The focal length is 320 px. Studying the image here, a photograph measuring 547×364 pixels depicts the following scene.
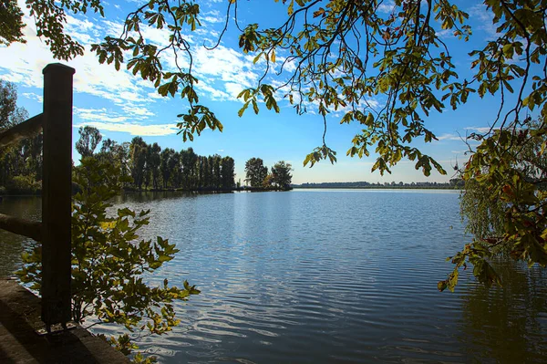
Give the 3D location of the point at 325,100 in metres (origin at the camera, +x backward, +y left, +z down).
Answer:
(-3.70, -0.61, -0.95)

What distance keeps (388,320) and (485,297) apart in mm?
3496

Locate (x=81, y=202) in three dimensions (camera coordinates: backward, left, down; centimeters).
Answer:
(-250, 151, 17)

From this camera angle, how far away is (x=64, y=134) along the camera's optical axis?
2080 millimetres

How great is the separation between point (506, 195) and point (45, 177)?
3.11 meters

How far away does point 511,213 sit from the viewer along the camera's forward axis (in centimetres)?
216

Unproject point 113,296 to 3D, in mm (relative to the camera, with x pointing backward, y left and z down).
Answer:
(-2389, 1208, 867)

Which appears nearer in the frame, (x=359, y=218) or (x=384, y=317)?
(x=384, y=317)

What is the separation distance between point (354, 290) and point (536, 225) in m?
7.13

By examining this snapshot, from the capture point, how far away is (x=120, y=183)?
2.76 metres

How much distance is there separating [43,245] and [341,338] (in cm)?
540

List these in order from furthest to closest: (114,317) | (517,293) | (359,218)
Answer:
1. (359,218)
2. (517,293)
3. (114,317)

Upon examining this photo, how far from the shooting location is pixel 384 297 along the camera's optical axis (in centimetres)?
816

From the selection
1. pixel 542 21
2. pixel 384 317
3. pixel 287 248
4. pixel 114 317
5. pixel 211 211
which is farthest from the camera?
pixel 211 211

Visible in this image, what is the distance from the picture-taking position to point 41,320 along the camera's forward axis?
2084mm

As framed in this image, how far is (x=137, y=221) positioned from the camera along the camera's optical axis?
2822 millimetres

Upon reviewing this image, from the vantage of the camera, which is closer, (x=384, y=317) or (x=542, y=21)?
(x=542, y=21)

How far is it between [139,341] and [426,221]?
80.6 ft

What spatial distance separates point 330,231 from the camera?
2034 cm

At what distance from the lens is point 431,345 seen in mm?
5762

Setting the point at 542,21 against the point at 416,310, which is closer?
the point at 542,21

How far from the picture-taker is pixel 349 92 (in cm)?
376

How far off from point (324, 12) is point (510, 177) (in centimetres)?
253
